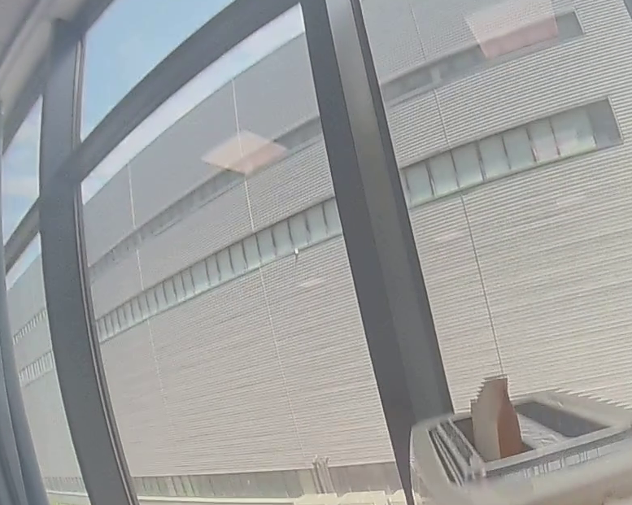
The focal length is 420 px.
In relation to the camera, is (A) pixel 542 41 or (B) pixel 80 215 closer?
(A) pixel 542 41

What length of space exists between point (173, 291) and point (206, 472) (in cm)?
58.3

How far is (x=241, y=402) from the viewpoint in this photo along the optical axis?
1.16 m

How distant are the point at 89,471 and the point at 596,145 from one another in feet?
6.42

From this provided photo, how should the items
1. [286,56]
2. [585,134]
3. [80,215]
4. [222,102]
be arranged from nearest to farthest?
[585,134], [286,56], [222,102], [80,215]

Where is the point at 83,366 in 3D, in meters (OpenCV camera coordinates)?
(-0.974, 0.415, 1.665)

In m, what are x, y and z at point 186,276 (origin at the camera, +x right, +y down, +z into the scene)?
(-0.394, 0.063, 1.318)

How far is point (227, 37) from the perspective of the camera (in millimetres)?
1267

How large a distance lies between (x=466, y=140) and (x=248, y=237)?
60.6cm

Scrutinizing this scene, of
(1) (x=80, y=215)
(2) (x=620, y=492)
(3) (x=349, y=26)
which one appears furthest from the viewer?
(1) (x=80, y=215)

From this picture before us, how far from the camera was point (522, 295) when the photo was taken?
2.398ft

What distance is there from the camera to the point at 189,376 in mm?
1305

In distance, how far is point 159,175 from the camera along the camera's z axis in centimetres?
144.6

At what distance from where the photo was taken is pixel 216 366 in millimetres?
1223

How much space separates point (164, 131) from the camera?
4.752ft

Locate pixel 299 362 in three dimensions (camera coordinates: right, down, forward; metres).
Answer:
(-0.046, 0.266, 1.030)

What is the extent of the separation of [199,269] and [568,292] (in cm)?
100.0

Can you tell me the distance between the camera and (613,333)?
2.031 feet

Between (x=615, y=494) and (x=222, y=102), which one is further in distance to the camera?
(x=222, y=102)

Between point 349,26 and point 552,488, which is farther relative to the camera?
point 349,26

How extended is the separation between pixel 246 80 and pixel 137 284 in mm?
767

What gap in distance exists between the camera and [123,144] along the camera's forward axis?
5.328ft

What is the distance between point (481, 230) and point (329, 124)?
38.2 centimetres
